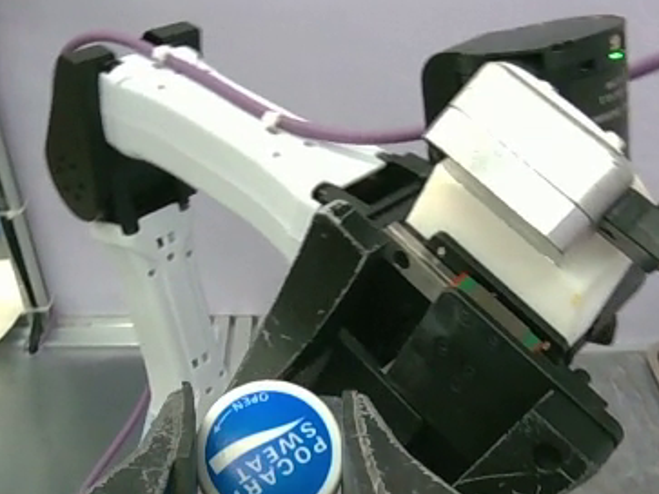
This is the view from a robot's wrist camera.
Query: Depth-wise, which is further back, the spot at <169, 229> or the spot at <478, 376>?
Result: spot at <169, 229>
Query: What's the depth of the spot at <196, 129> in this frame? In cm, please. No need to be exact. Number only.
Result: 38
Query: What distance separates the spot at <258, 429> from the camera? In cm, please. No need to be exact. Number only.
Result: 13
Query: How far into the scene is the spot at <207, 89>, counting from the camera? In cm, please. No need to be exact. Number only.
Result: 40
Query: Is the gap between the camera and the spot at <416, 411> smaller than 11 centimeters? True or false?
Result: false
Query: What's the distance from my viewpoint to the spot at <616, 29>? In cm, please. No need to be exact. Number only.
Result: 24
